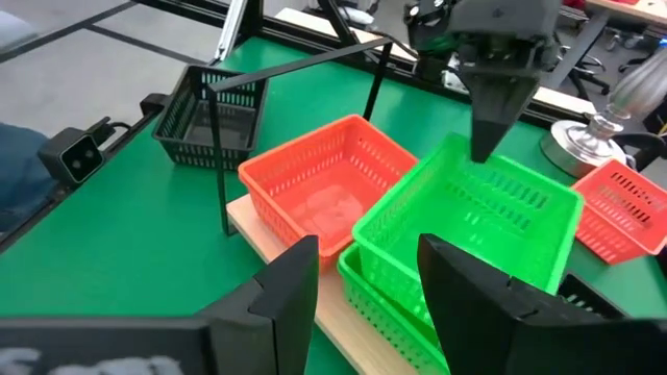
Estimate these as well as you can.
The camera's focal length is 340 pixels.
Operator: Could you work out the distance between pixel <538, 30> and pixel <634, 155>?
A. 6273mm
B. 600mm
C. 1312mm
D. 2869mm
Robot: B
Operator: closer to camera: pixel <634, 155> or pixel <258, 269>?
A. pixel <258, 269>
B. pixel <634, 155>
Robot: A
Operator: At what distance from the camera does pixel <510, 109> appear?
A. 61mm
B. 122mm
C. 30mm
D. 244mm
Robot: D
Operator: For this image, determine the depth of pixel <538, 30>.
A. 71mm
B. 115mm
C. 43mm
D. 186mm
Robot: D
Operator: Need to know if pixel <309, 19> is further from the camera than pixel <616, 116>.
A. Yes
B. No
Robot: A
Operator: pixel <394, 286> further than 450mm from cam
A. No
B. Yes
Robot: A
